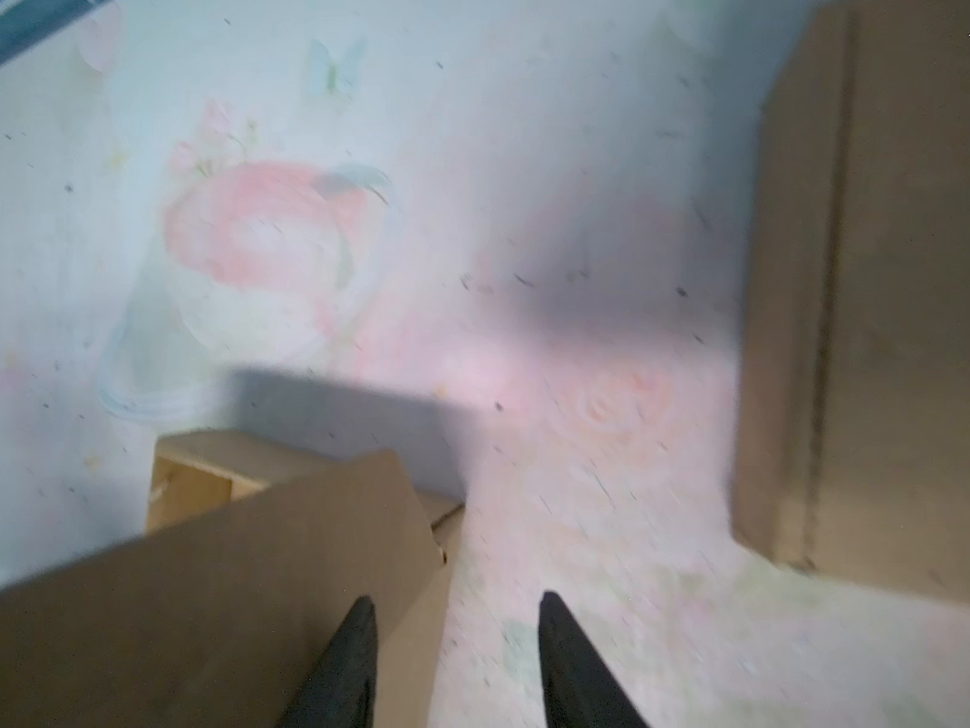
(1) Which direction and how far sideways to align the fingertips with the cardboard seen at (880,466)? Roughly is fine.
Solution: 12 centimetres to the right.
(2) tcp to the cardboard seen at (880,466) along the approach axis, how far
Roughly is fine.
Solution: Approximately 3 centimetres.
